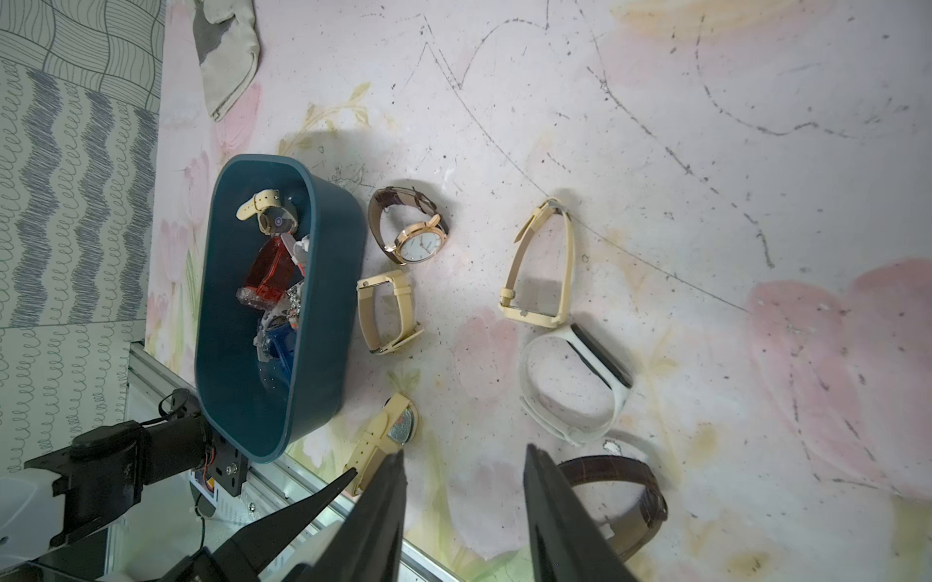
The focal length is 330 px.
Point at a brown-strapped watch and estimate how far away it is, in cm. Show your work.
Location: (419, 241)
Edges: (385, 187), (426, 259)
Apparent size = √((426 − 385)² + (259 − 187)²) = 83 px
Actual size ≈ 6.7 cm
Distance from the camera = focal length × actual size / apparent size = 330 × 6.7 / 83 = 26.6 cm
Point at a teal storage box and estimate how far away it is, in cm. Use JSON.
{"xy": [263, 411], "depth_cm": 34.4}
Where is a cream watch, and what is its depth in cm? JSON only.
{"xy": [393, 277], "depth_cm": 26.4}
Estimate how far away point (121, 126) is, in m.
0.55
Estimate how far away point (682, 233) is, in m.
0.19
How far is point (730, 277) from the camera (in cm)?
17.6
